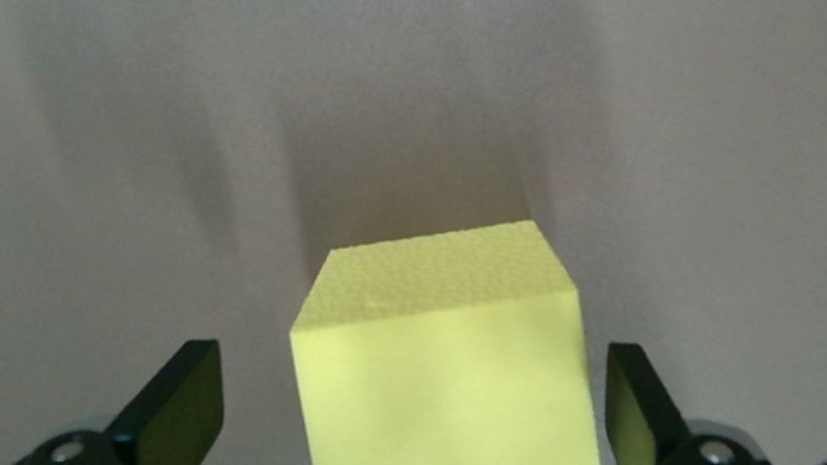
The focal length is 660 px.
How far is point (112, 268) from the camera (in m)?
0.192
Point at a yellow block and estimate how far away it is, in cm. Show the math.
Position in the image: (440, 345)
Endpoints: (303, 409), (585, 373)
Apparent span = sqrt((585 - 303)**2 + (409 - 373)**2) = 284 px
Real span ~ 6.0 cm
Distance = focal length * real span / apparent span = 660 * 6.0 / 284 = 13.9 cm
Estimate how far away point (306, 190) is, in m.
0.191
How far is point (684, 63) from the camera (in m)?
0.191
